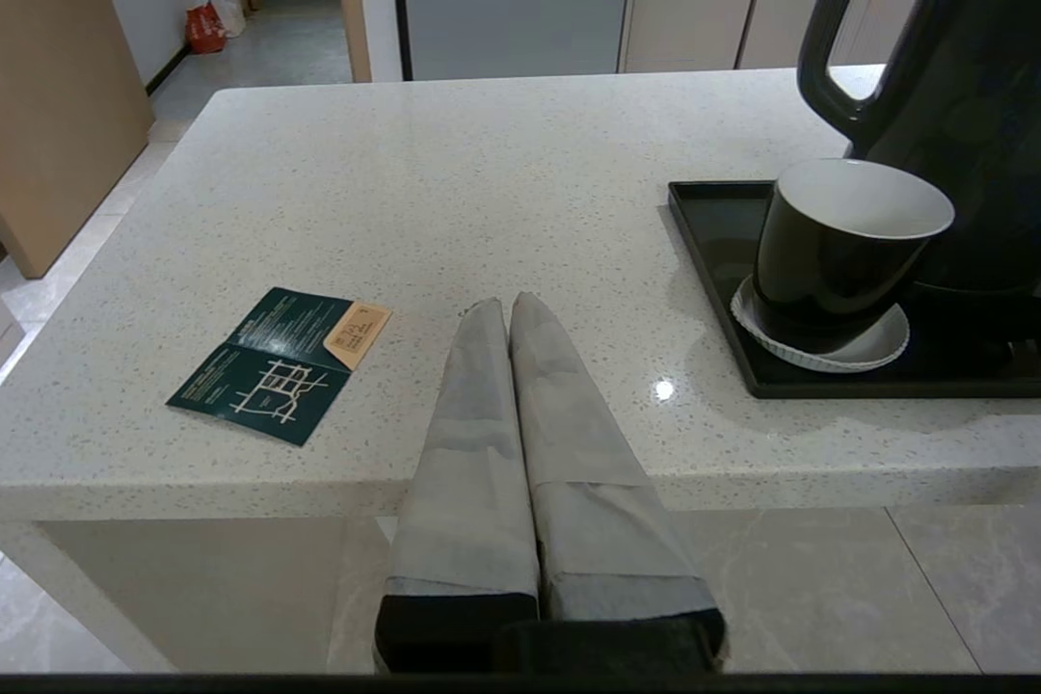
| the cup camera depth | 36 cm. |
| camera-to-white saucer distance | 39 cm. |
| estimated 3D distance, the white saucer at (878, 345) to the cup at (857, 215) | 8 cm. |
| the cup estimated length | 12 cm. |
